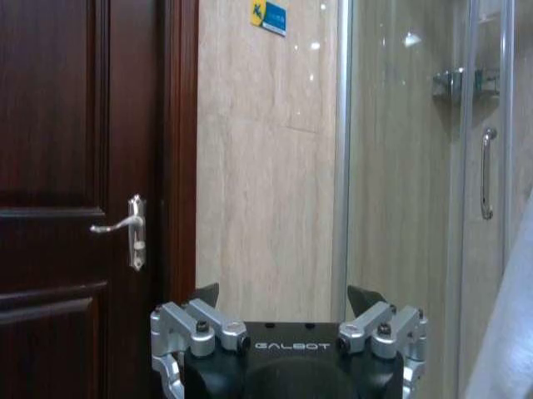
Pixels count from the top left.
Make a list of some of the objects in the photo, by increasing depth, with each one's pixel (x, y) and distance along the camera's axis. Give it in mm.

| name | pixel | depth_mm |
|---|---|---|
| glass shower door | [484, 130] | 621 |
| dark brown wooden door | [80, 86] | 639 |

